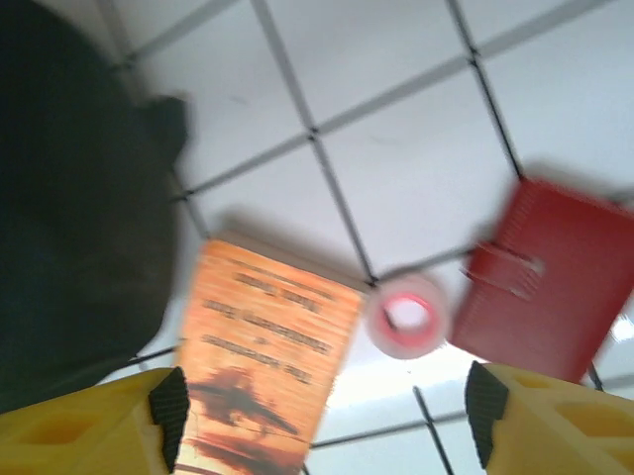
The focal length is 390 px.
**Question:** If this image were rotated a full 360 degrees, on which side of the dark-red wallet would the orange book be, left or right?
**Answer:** left

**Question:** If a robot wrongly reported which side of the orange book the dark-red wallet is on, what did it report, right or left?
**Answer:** left

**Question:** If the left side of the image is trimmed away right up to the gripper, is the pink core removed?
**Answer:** no

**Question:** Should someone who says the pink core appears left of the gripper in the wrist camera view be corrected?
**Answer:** yes

